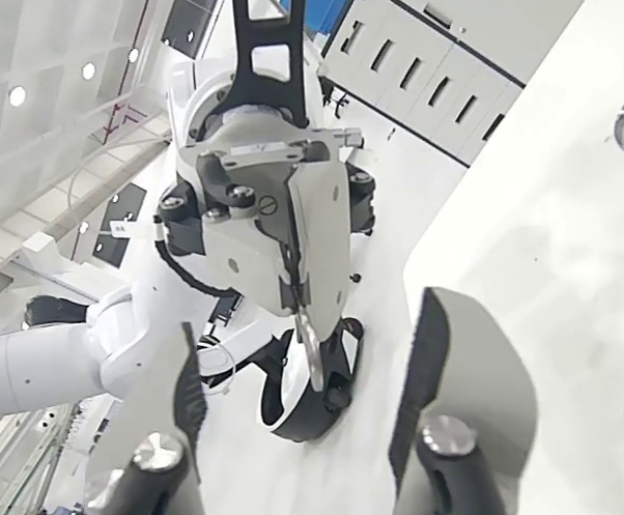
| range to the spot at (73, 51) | 533.3cm |
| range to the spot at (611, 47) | 43.0cm |
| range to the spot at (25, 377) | 47.5cm |
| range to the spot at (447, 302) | 10.7cm |
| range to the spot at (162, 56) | 610.2cm |
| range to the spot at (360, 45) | 208.1cm |
